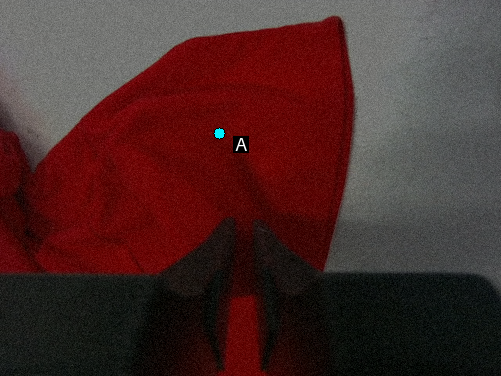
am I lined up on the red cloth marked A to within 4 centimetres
Yep
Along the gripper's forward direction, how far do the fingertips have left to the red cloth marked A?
About 5 centimetres
